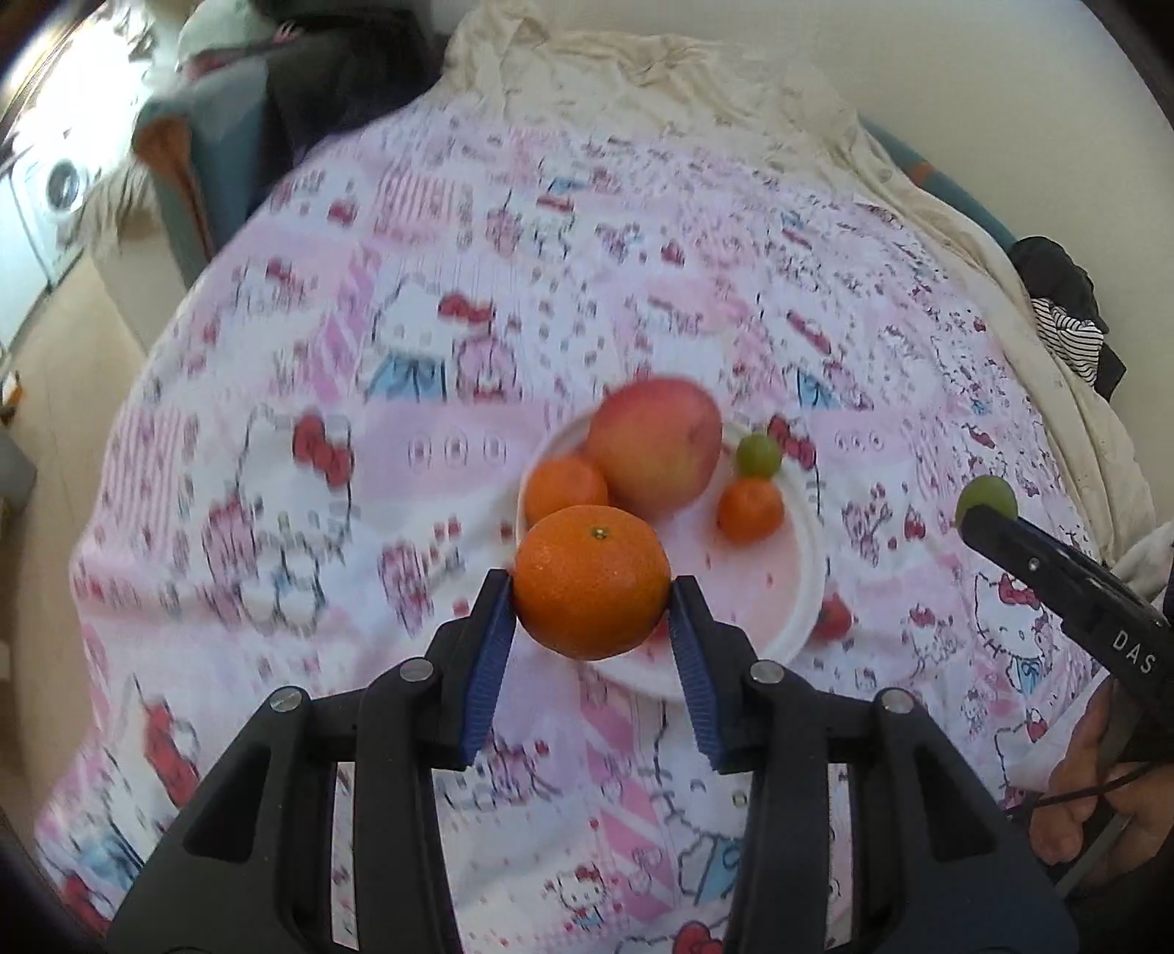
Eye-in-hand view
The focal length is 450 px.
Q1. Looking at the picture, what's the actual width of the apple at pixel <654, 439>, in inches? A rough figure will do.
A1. 3 in.

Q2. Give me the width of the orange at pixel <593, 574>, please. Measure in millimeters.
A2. 40 mm.

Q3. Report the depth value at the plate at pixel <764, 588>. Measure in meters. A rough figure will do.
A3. 0.27 m.

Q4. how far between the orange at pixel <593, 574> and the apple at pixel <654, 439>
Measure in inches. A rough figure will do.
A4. 5 in.

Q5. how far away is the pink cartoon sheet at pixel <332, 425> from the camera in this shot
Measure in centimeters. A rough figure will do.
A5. 23 cm.

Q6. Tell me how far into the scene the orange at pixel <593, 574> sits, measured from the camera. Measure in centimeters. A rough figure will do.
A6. 10 cm.

